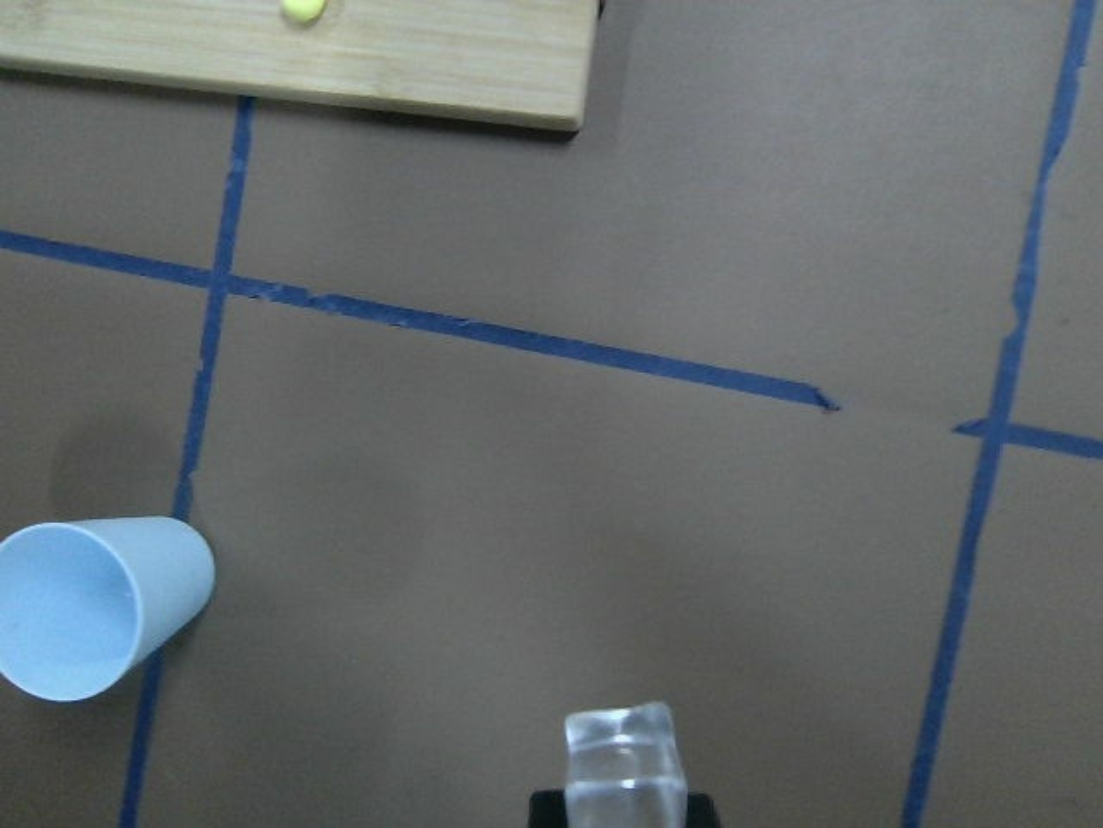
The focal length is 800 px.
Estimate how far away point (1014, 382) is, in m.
0.379
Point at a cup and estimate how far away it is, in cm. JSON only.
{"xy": [97, 594], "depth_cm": 40.9}
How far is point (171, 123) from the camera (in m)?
0.417
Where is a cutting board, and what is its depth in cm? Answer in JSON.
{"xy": [504, 61], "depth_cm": 38.4}
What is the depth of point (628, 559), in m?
0.399
